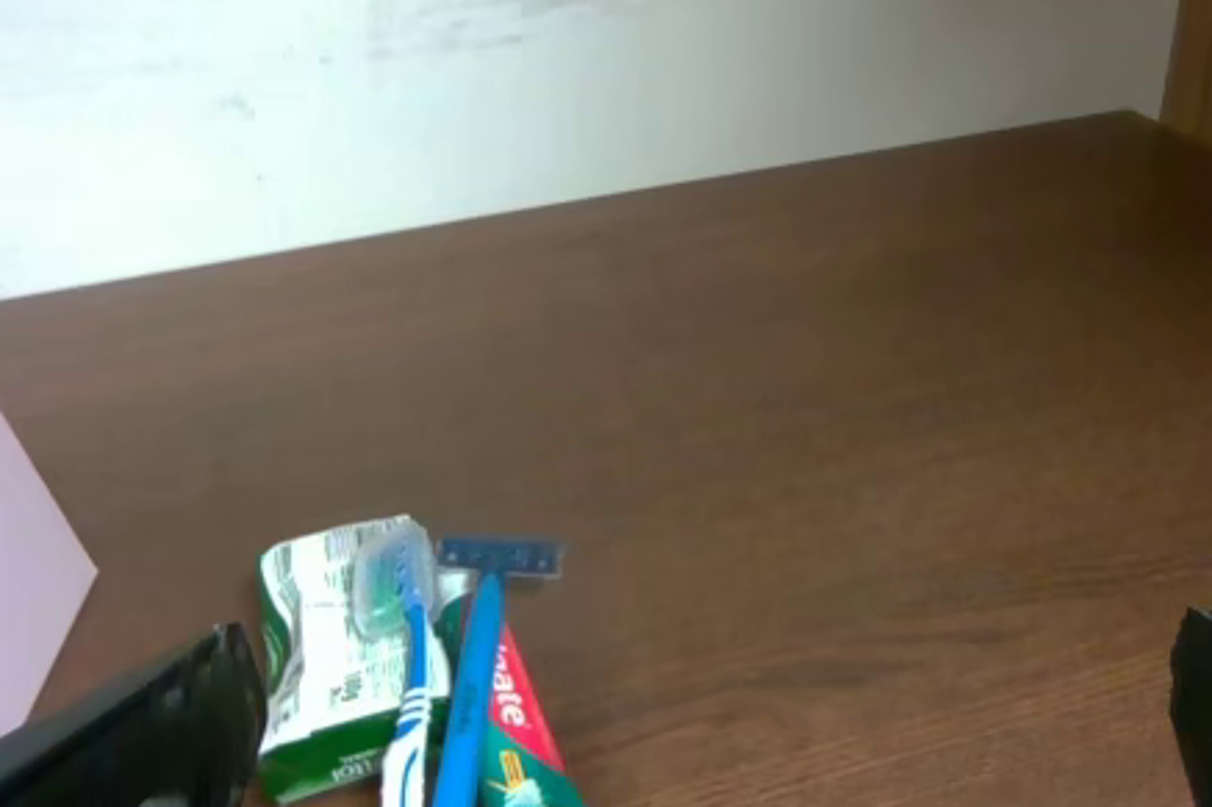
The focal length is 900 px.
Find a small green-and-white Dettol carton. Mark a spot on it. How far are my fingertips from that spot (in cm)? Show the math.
Where the fingertips would meet: at (689, 671), depth ≈ 9.5 cm
Small green-and-white Dettol carton: at (339, 672), depth ≈ 26.8 cm
Forward = object depth − fingertip depth = 26.8 − 9.5 = 17.3 cm
Right of the fingertips ≈ -10.5 cm
Down from the fingertips ≈ 6.4 cm
Straight-line distance = √(forward² + right² + down²) = √(17.3² + (-10.5)² + 6.4²) = 21.2 cm
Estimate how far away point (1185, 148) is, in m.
0.645
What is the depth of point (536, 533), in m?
0.355
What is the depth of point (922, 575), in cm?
32.5
